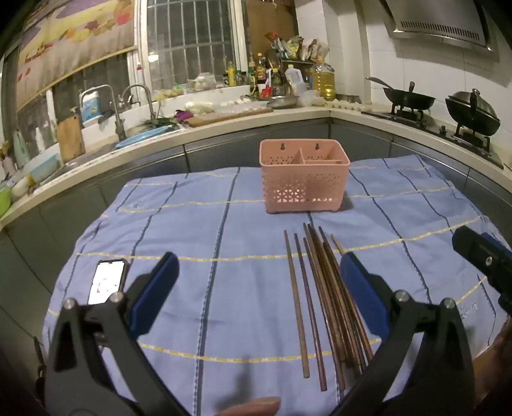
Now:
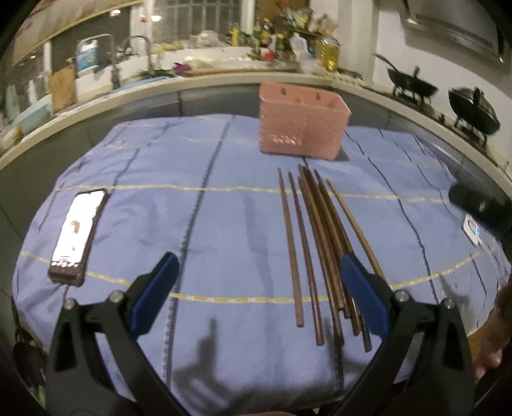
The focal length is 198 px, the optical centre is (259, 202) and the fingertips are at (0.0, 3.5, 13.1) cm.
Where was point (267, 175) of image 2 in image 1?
[274, 240]
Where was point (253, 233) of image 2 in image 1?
[264, 302]
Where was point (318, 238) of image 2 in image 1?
[323, 299]
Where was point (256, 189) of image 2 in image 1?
[265, 257]
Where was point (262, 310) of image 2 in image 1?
[274, 367]
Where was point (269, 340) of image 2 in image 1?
[281, 390]
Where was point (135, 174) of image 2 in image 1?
[152, 245]
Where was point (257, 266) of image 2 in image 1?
[268, 332]
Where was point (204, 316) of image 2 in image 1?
[225, 373]
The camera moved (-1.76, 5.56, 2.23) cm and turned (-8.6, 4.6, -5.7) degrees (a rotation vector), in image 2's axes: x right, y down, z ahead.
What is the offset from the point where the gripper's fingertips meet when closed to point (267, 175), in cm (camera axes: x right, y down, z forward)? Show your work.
In image 1: (274, 240)
Lens distortion: small
Without the rotation = (274, 240) rotated by (8.6, -4.6, 5.7) degrees = (256, 210)
Shift in y = 210 − 175 = 35 px
Pixels from centre = 210 − 202 = 8 px
Depth = (focal length × move down − pixels from centre × move ahead) ÷ shift = (198 × 5.56 − 8 × 2.23) ÷ 35 = (1100.88 − 17.84) ÷ 35 = 1083.04 ÷ 35 = 30.9 cm
Right of the camera = (x − centre x) × depth ÷ focal length = (267 − 259) × 30.9 ÷ 198 = 1.2 cm
Down from the camera = (y − centre y) × depth ÷ focal length = (175 − 202) × 30.9 ÷ 198 = -4.2 cm
From the fingertips = (right, down, depth) − fingertips = (1.2, -4.2, 30.9) − (0.0, 3.5, 13.1) = (1.2, -7.7, 17.8) cm
Between the fingers? no
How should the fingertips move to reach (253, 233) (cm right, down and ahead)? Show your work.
In image 1: (264, 302)
Lens distortion: too large to triangulate
Depth by eye ≈ 22.5 cm
Right of the camera = (x − centre x) × depth ÷ focal length = (253 − 259) × 22.5 ÷ 198 = -0.7 cm
Down from the camera = (y − centre y) × depth ÷ focal length = (233 − 202) × 22.5 ÷ 198 = 3.5 cm
From the fingertips = (right, down, depth) − fingertips = (-0.7, 3.5, 22.5) − (0.0, 3.5, 13.1) = (-0.7, 0.0, 9.4) cm
Between the fingers? no
